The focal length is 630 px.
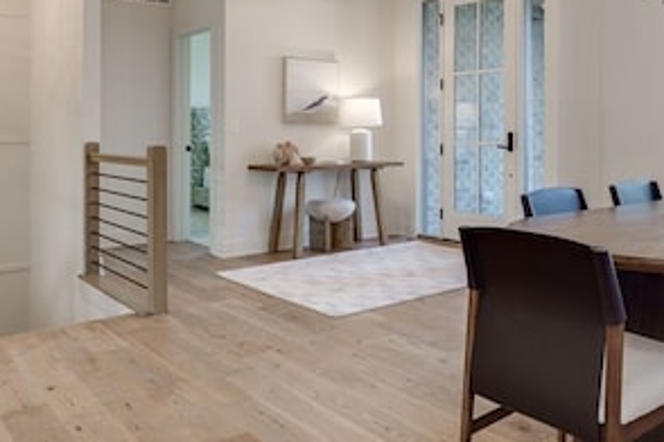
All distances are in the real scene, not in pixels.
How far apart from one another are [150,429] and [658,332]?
6.08 ft

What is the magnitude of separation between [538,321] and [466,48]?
4.61 metres

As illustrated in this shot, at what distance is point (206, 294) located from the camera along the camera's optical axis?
4.45 m

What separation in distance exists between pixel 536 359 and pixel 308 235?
14.8 feet

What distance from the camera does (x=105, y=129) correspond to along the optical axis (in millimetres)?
6416

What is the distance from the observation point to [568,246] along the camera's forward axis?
143cm

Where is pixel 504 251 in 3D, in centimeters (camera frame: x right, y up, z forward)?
(45, -7, 159)

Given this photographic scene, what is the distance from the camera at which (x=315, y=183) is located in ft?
20.0

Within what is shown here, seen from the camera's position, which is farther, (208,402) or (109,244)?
(109,244)

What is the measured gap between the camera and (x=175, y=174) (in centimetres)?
670

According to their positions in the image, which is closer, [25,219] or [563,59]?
[563,59]

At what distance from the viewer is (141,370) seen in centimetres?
314

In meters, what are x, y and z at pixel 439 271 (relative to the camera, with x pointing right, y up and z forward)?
(0.85, -0.37, 4.92)

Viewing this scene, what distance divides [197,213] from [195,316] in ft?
14.2

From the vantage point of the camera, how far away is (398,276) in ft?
15.8

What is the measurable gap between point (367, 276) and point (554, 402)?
129 inches

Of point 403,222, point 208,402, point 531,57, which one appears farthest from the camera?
point 403,222

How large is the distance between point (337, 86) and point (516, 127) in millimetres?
1807

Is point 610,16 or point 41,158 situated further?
point 41,158

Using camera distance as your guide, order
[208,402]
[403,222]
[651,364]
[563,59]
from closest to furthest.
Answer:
[651,364] → [208,402] → [563,59] → [403,222]

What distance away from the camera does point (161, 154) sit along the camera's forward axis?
3.84 m

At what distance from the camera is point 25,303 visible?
244 inches

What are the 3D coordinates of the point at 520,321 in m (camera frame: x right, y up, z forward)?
(0.49, -0.25, 1.63)
